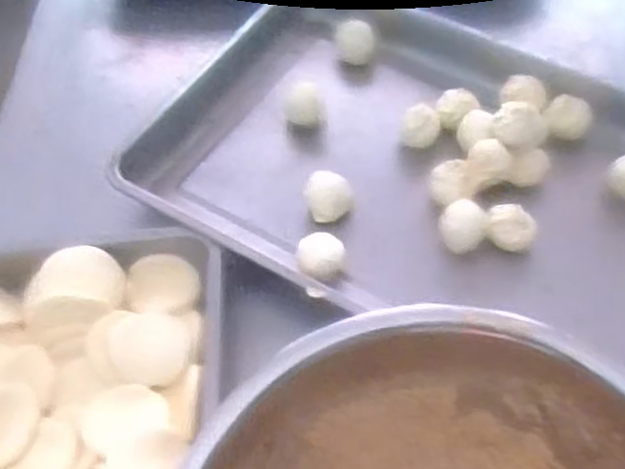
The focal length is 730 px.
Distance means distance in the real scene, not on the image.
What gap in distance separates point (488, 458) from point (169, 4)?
0.73 meters

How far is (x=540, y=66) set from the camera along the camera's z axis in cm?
80.1

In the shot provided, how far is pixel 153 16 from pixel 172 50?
86 mm

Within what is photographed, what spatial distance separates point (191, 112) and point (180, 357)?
0.32 m

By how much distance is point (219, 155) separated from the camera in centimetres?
85.0

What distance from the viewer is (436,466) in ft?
2.00

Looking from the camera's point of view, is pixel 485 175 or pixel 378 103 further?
pixel 378 103

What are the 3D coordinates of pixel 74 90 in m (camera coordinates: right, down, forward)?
(-0.292, -0.177, 0.912)

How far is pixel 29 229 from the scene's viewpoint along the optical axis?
791 millimetres

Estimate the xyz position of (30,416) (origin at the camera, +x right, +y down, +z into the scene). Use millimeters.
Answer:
(-243, 157, 641)

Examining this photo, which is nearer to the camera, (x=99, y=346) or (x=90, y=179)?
(x=99, y=346)

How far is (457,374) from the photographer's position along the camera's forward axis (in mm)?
596

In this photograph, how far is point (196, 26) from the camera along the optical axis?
0.98 m

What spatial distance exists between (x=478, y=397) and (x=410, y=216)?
0.776 feet

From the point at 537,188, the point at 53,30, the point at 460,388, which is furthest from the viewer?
the point at 53,30

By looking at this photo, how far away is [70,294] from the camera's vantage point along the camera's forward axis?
2.248ft

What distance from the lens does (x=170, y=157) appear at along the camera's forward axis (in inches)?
32.86

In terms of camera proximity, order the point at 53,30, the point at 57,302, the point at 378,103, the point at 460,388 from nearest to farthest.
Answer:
1. the point at 460,388
2. the point at 57,302
3. the point at 378,103
4. the point at 53,30

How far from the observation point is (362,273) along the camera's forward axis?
0.75 metres

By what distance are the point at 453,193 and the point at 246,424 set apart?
0.34 metres

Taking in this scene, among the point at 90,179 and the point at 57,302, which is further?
the point at 90,179

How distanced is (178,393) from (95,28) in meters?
0.58

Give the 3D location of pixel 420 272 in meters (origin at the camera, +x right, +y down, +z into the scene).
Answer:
(0.111, 0.039, 0.742)
